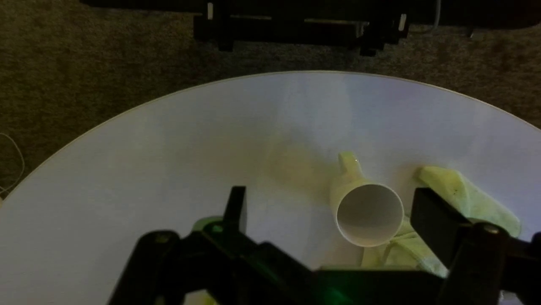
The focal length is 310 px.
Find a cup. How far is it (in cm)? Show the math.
Position in the image: (367, 208)
Edge pixels: (332, 180), (393, 236)
Size in pixels = sqrt((393 - 332)^2 + (236 - 180)^2) = 83 px
Actual size ≈ 11.3 cm
Depth = focal length * actual size / size in pixels = 310 * 11.3 / 83 = 42.2 cm
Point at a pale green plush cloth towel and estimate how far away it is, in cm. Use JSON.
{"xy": [406, 253], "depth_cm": 48.5}
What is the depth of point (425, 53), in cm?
115.7
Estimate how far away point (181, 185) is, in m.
0.474
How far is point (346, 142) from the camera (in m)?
0.454
